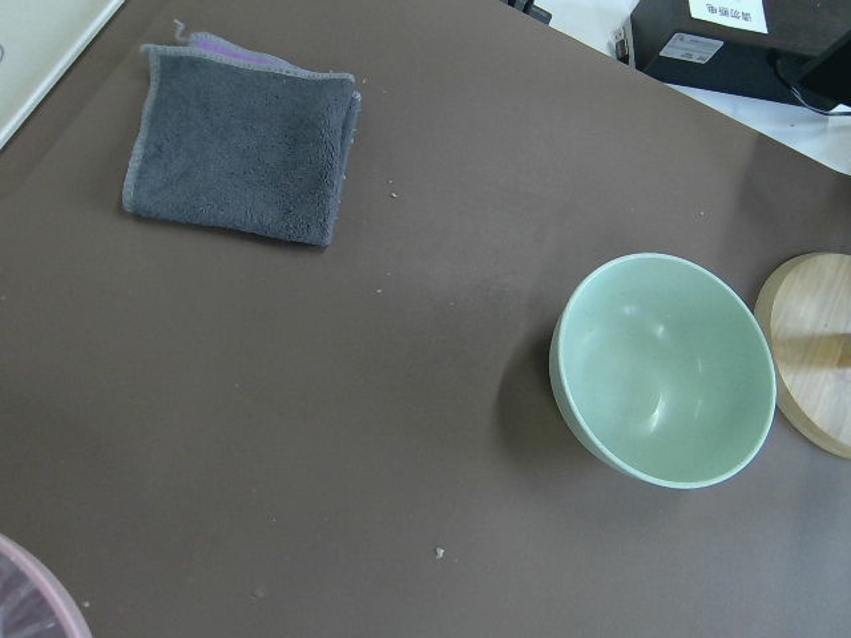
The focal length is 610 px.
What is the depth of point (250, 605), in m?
0.317
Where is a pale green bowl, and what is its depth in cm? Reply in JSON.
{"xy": [662, 368], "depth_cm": 39.0}
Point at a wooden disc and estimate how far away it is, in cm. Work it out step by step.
Position in the image: (802, 313)
Edge pixels: (803, 255), (803, 433)
Size in the image = 433 − 255 = 178 px
True size ≈ 12.9 cm
Depth = focal length × true size / size in the image = 610 × 12.9 / 178 = 44.2 cm
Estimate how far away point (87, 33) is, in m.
0.381
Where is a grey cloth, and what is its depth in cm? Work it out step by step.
Position in the image: (243, 142)
Edge pixels: (142, 119), (347, 153)
Size in the image = √((347 − 142)² + (153 − 119)²) = 208 px
True size ≈ 12.5 cm
Depth = focal length × true size / size in the image = 610 × 12.5 / 208 = 36.7 cm
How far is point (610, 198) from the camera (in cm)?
43.9
